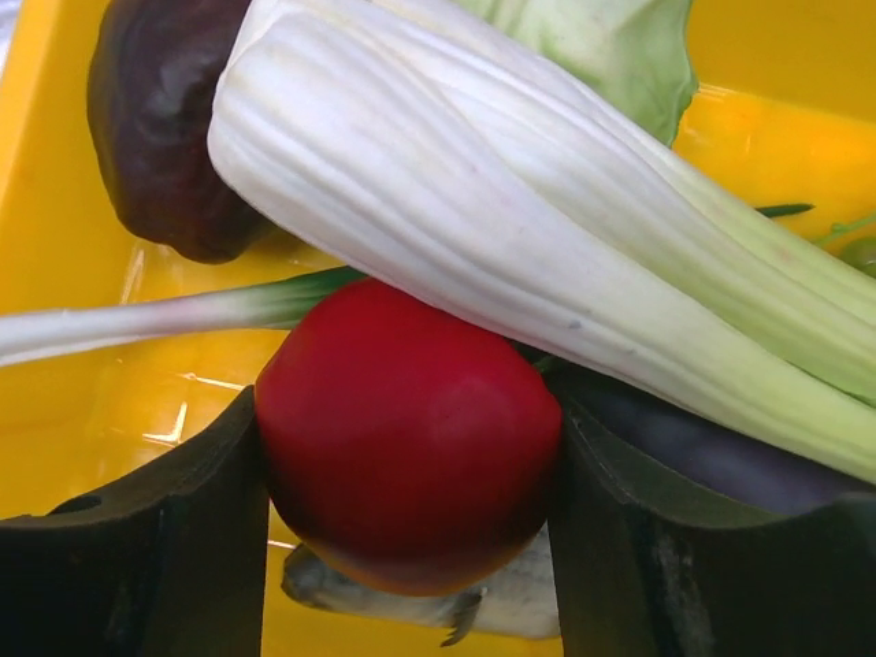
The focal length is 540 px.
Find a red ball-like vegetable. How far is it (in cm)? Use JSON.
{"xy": [408, 427], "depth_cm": 10.1}
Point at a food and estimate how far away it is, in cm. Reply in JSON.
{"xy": [162, 51], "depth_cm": 13.8}
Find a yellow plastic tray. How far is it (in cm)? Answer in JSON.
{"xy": [780, 123], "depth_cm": 20.8}
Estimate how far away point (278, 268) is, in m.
0.202
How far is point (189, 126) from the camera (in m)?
0.141
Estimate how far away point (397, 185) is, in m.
0.089
